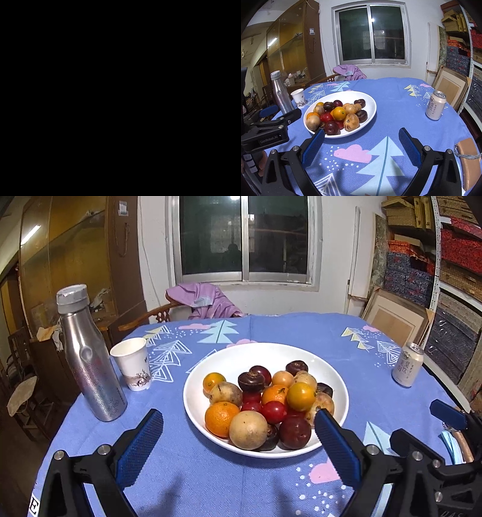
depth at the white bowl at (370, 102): 33 cm.
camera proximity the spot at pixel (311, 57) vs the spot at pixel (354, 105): The spot at pixel (354, 105).
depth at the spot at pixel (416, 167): 14 cm.
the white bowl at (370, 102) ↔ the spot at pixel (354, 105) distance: 8 cm.
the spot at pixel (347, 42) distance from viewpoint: 130 cm.
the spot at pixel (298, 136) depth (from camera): 24 cm.
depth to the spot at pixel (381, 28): 107 cm.
